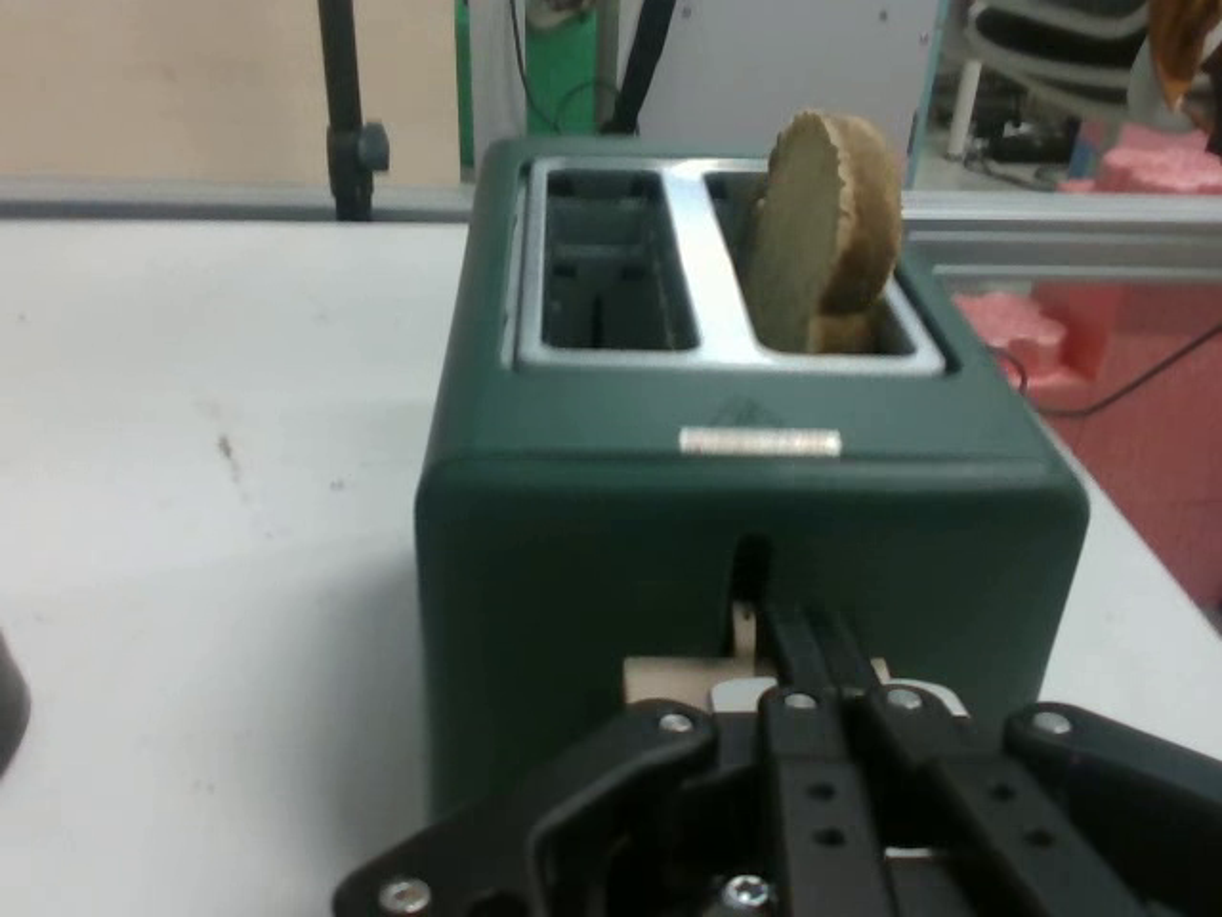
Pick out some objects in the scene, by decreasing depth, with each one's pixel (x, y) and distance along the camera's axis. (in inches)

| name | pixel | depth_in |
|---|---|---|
| dark round object | [14, 692] | 14.0 |
| bread slice | [823, 243] | 11.0 |
| green toaster | [617, 461] | 8.4 |

